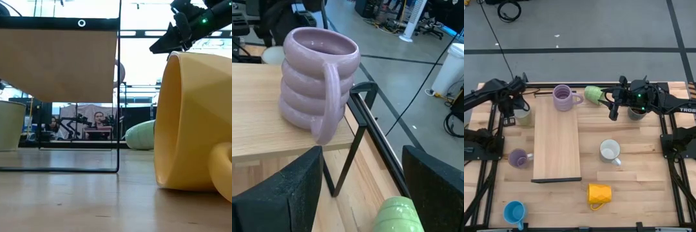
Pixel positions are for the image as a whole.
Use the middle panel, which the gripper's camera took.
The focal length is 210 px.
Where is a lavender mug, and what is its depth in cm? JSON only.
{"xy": [318, 84], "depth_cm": 21.4}
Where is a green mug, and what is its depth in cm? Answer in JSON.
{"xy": [399, 216], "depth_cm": 29.5}
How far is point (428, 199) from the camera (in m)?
0.080
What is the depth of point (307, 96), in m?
0.226
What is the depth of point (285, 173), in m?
0.073
